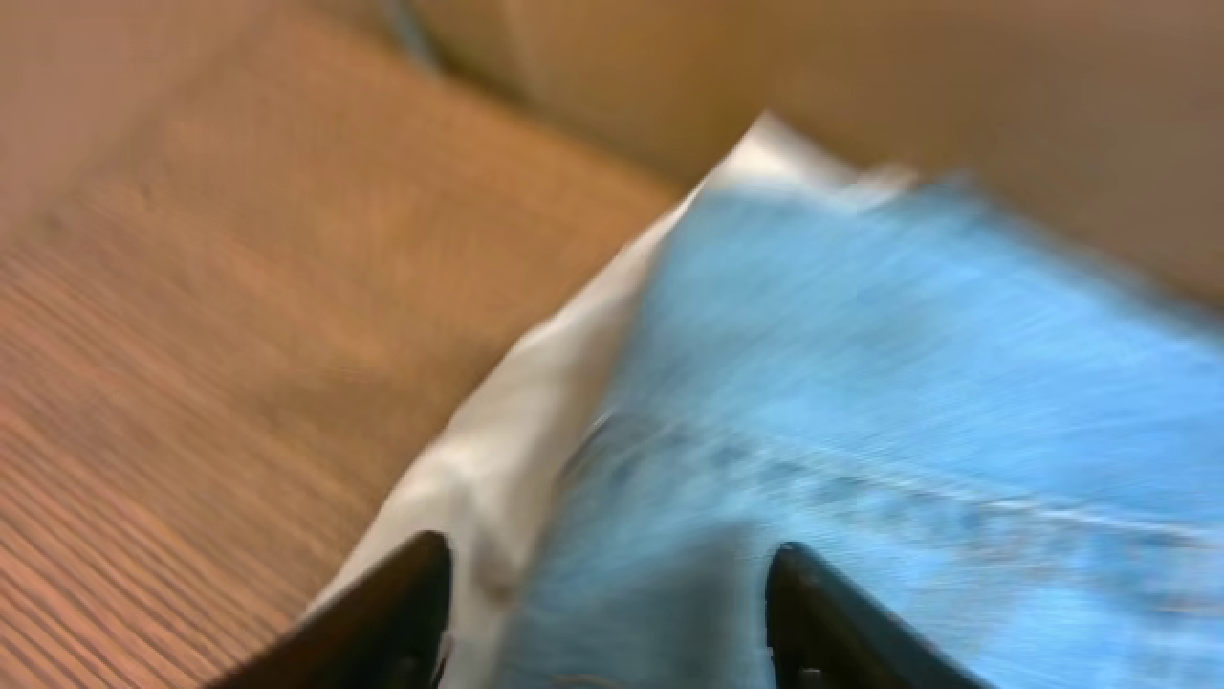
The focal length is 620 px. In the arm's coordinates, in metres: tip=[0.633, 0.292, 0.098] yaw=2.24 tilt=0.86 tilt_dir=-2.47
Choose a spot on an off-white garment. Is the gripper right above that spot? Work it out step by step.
Off-white garment: at (473, 490)
Going straight down, the gripper lands at: (608, 574)
Gap right in the picture ≈ -0.034 m
Gap up in the picture ≈ 0.021 m
Picture right, in the arm's axes = (cos(yaw), sin(yaw)) = (cos(2.24), sin(2.24)) = (-0.620, 0.784)
Picture up, in the arm's axes = (-sin(yaw), cos(yaw)) = (-0.784, -0.620)
Move = gap right × picture right + gap up × picture up = -0.034 × (-0.620, 0.784) + 0.021 × (-0.784, -0.620) = (0.005, -0.040) m
Goal = tip + move = (0.633, 0.292) + (0.005, -0.040) = (0.638, 0.252) m
Distance to move = √(0.005² + (-0.040)²) = 0.040 m
Lined up (within 0.02 m)? 0.040 ≥ 0.02, so no
